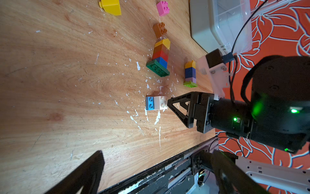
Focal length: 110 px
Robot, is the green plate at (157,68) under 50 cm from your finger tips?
yes
